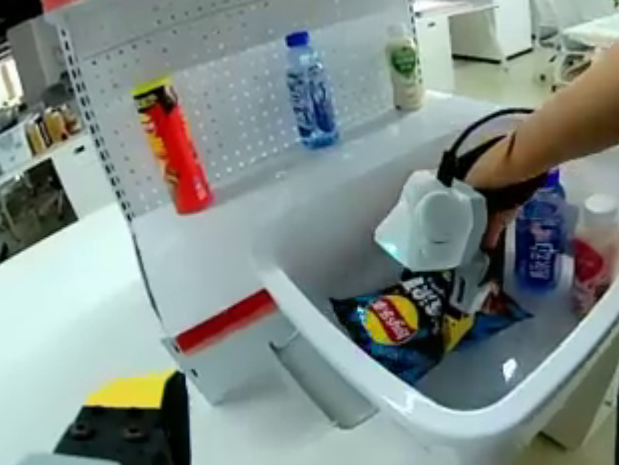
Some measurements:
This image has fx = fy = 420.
**Question:** Could you check which is nearer to the camera, the spot at [450, 302] or the small green-labelled bottle seen at [404, 70]?
**Answer:** The spot at [450, 302], by the look of it.

**Question:** Could you check which is nearer to the camera, the red tube seen at [172, 146] or the blue-labelled bottle seen at [542, 240]?
**Answer:** The blue-labelled bottle, by the look of it.

**Question:** Could you check which is nearer to the camera, the red-labelled bottle seen at [596, 250] or the spot at [262, 46]?
**Answer:** The red-labelled bottle seen at [596, 250], by the look of it.

**Question:** Could you check which is nearer to the camera, the spot at [274, 104] or the spot at [580, 258]?
**Answer:** The spot at [580, 258], by the look of it.

**Question:** Could you check which is nearer to the camera, the spot at [260, 180] or the spot at [446, 56]?
**Answer:** The spot at [260, 180], by the look of it.

**Question:** The blue-labelled bottle seen at [542, 240] and the red tube seen at [172, 146]: distance in m?
**Answer:** The distance is about 0.528 m.

